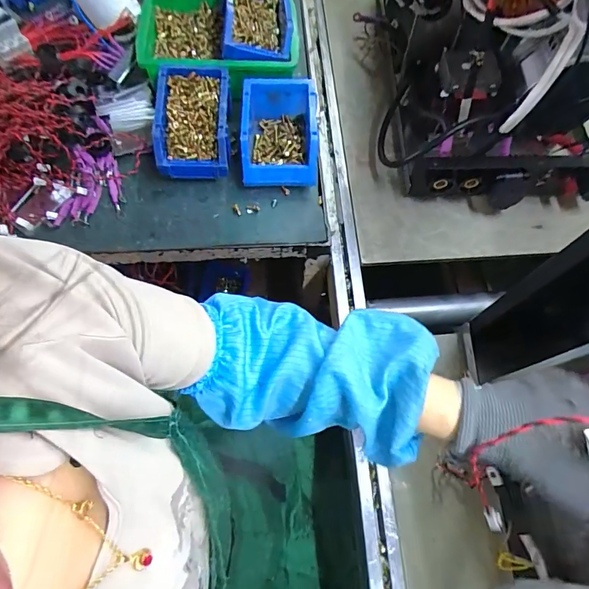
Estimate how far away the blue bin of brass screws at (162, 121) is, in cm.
59.9
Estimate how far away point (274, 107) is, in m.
0.56
